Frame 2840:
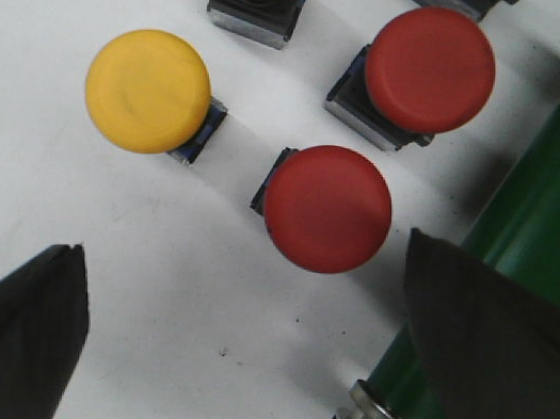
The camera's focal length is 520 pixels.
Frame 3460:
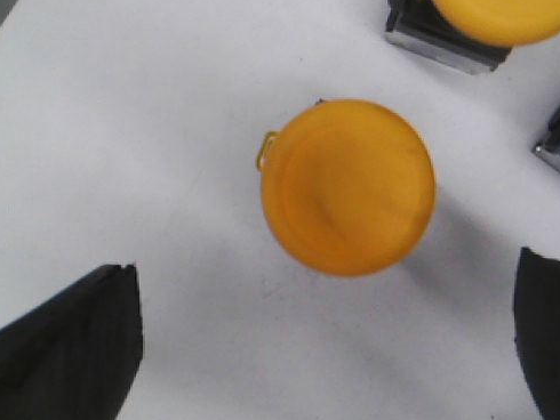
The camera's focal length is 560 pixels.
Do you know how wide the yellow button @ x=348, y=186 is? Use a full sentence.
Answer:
The yellow button @ x=348, y=186 has a width of 38 mm.
